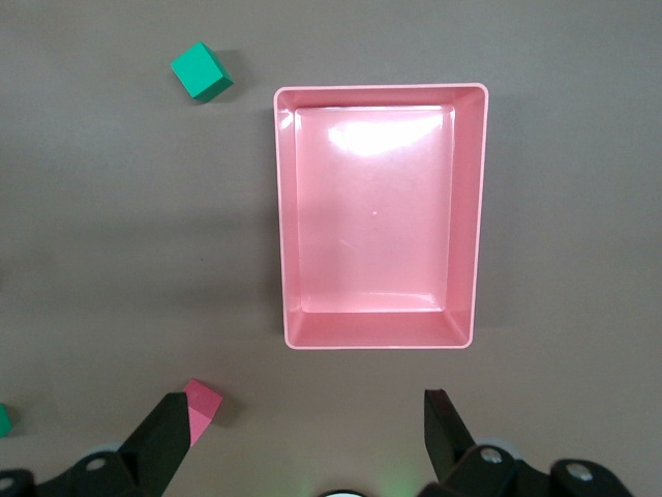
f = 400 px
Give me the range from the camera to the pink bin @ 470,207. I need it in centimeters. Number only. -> 49.5
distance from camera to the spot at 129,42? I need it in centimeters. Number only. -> 53.3
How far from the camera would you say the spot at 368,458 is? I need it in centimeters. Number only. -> 67.7
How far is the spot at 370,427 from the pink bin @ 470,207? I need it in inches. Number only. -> 15.7
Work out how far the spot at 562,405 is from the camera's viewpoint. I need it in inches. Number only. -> 25.2
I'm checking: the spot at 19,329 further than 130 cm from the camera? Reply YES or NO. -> NO.
